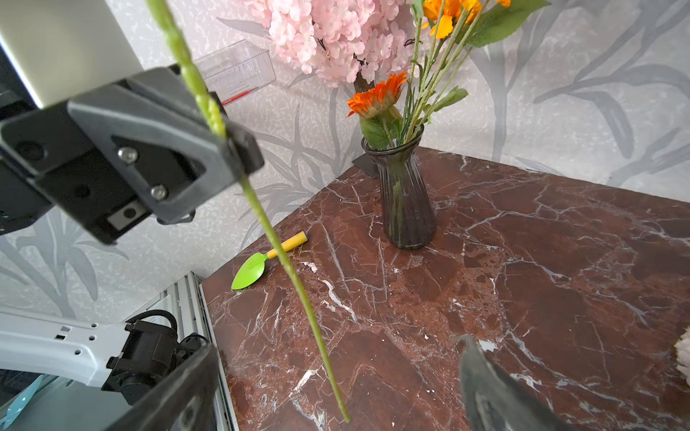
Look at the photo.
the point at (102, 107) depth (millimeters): 100
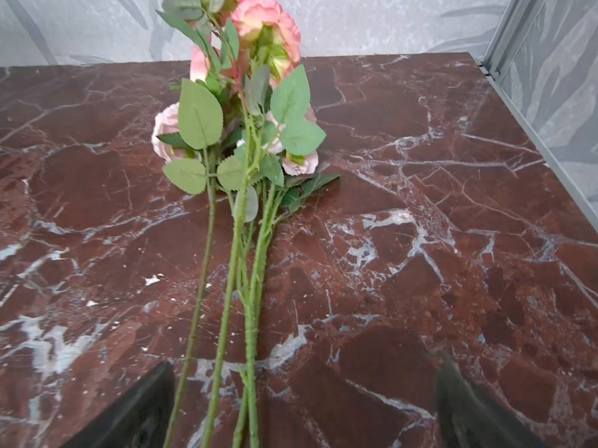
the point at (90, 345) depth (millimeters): 206
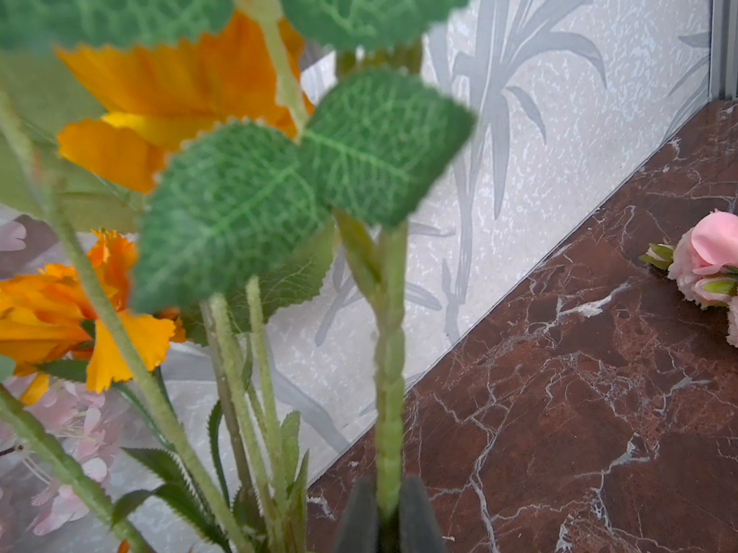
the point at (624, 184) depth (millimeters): 529
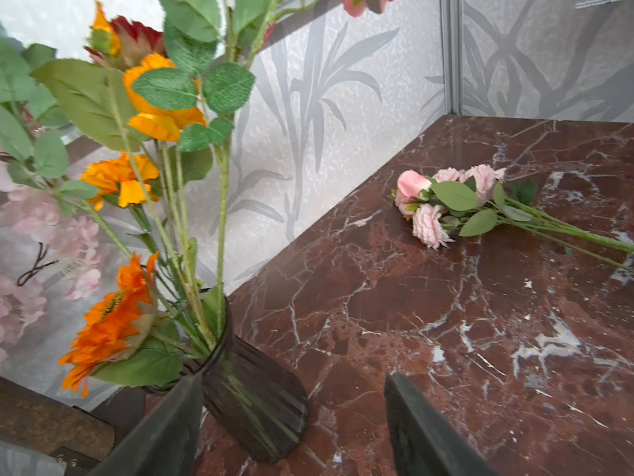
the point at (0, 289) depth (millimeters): 297
